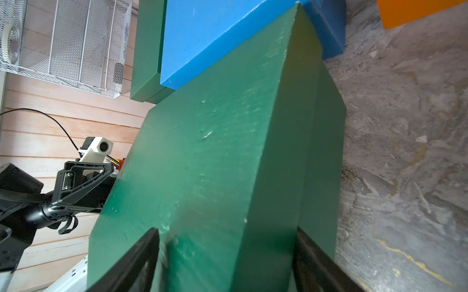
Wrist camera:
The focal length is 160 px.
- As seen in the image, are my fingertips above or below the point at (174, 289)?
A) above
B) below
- A
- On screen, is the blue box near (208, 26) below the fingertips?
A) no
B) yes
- A
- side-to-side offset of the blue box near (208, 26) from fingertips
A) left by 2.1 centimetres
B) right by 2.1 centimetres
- A
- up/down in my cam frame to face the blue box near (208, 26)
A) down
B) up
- B
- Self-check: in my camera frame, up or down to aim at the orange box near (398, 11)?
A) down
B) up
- B
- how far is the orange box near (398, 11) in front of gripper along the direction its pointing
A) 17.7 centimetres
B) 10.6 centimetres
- B
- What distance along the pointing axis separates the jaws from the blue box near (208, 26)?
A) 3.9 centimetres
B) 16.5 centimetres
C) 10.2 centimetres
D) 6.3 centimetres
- B
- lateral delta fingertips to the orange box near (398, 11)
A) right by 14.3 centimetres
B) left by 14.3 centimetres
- A
